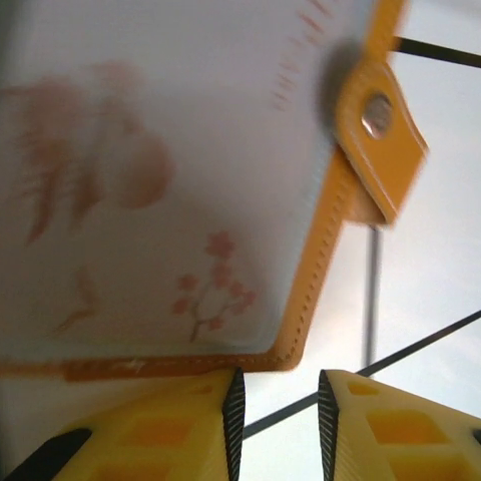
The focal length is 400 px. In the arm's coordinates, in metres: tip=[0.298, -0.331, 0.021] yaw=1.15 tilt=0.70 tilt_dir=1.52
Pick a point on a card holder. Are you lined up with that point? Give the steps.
Card holder: pixel (317, 251)
Spot straight below the gripper: (256, 369)
Offset right in the picture ≈ 0.020 m
Offset up in the picture ≈ 0.030 m
Picture right, in the arm's axes = (cos(yaw), sin(yaw)) = (cos(1.15), sin(1.15)) = (0.408, 0.913)
Picture up, in the arm's axes = (-sin(yaw), cos(yaw)) = (-0.913, 0.408)
Move = offset right * picture right + offset up * picture up = 0.020 * (0.408, 0.913) + 0.030 * (-0.913, 0.408) = (-0.019, 0.030) m
Target = tip + move = (0.298, -0.331) + (-0.019, 0.030) = (0.279, -0.301) m
Length of the move = sqrt((-0.019)^2 + 0.030^2) = 0.036 m
Lined up (within 0.02 m)? 0.036 >= 0.02, so no
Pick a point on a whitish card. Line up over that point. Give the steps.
Whitish card: pixel (157, 170)
Spot straight below the gripper: (256, 369)
Offset right in the picture ≈ -0.023 m
Offset up in the picture ≈ 0.051 m
Picture right, in the arm's axes = (cos(yaw), sin(yaw)) = (cos(1.15), sin(1.15)) = (0.408, 0.913)
Picture up, in the arm's axes = (-sin(yaw), cos(yaw)) = (-0.913, 0.408)
Move = offset right * picture right + offset up * picture up = -0.023 * (0.408, 0.913) + 0.051 * (-0.913, 0.408) = (-0.056, 0.000) m
Target = tip + move = (0.298, -0.331) + (-0.056, 0.000) = (0.242, -0.331) m
Length of the move = sqrt((-0.056)^2 + 0.000^2) = 0.056 m
Lined up to begin with (within 0.02 m)? 0.056 >= 0.02, so no
